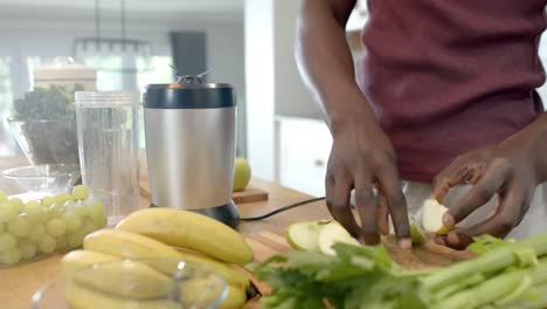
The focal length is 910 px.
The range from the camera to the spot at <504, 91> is one hundred twenty-two centimetres.
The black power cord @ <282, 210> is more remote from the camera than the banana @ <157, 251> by thirty-nine centimetres.
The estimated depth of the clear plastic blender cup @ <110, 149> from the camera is one hundred twenty-eight centimetres.
